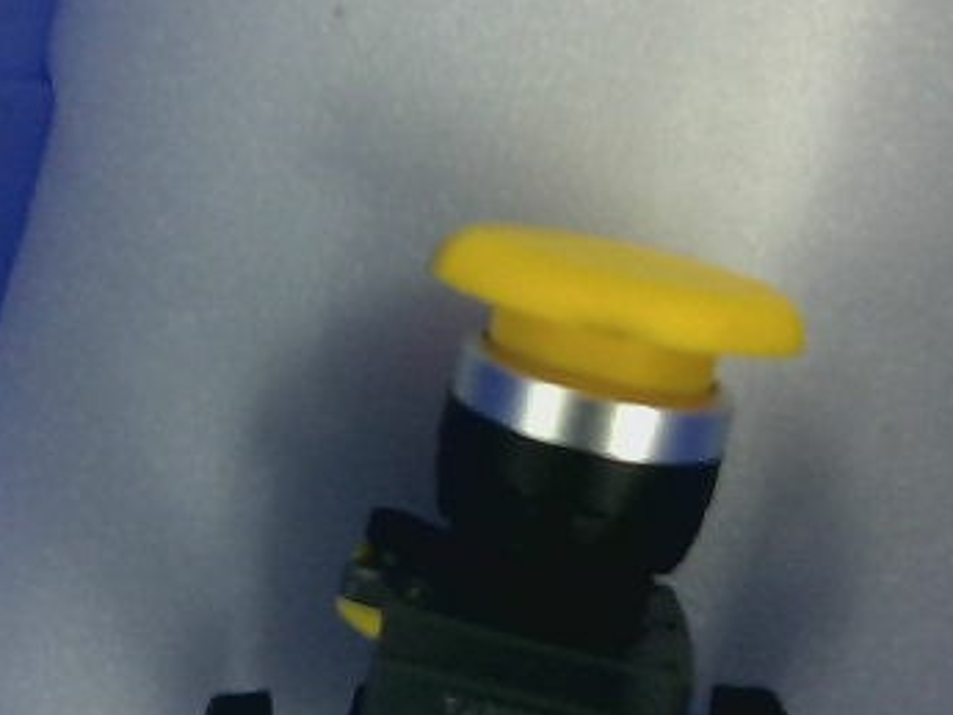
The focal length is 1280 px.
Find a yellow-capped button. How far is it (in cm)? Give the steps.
Pixel: (600, 316)
Edge pixels: (436, 275), (760, 356)
Span in pixels = sqrt((760 - 436)^2 + (356 - 275)^2) = 334 px
Actual span ≈ 3.2 cm
Distance from the camera = focal length * actual span / span in pixels = 1280 * 3.2 / 334 = 12.3 cm
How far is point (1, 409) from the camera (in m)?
0.164
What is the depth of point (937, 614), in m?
0.153
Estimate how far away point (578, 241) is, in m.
0.143
